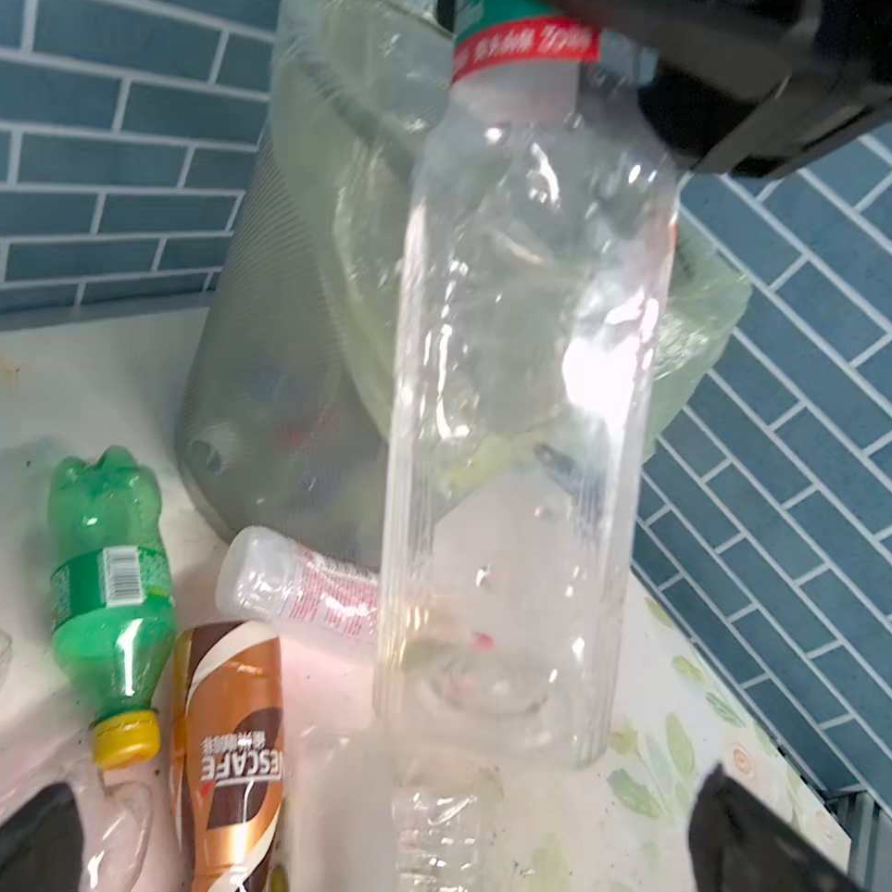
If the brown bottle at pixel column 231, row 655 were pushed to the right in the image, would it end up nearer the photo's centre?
yes
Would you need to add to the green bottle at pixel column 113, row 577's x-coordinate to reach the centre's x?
yes
